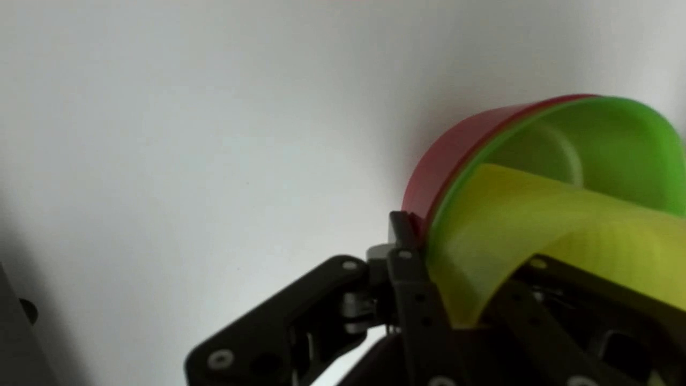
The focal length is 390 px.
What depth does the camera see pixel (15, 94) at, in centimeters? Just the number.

17.1

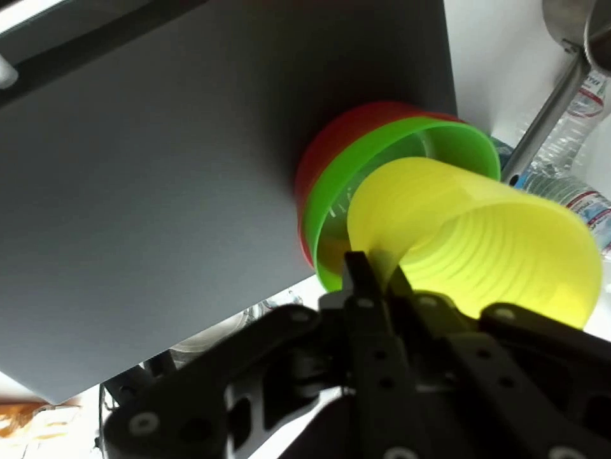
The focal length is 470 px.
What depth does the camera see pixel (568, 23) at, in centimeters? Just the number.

50.8

